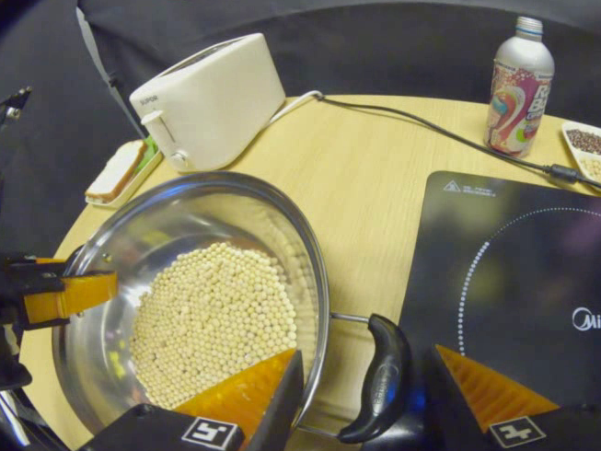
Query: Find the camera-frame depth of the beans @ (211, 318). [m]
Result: 0.220 meters
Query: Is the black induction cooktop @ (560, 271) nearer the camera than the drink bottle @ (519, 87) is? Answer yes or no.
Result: Yes
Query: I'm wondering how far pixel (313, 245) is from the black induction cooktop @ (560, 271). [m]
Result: 0.169 meters
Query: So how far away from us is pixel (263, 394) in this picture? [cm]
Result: 9.9 centimeters
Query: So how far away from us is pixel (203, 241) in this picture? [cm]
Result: 26.0 centimeters
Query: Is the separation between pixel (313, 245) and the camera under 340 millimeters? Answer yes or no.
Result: Yes
